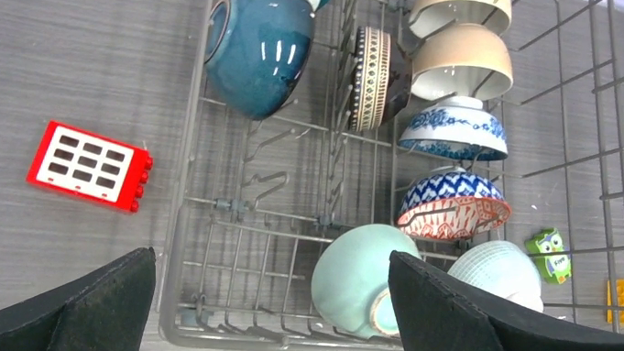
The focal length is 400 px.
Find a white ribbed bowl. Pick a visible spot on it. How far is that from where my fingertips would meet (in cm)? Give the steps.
Where the fingertips would meet: at (270, 258), depth ≈ 14.9 cm
White ribbed bowl: at (498, 268), depth ≈ 40.2 cm
Ahead = object depth − fingertip depth = 40.2 − 14.9 = 25.3 cm
Right of the fingertips ≈ 22.9 cm
Down from the fingertips ≈ 4.1 cm
Straight-line distance = √(ahead² + right² + down²) = √(25.3² + 22.9² + 4.1²) = 34.4 cm
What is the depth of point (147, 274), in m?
0.137
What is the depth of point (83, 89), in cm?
42.0
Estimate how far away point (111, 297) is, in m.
0.109
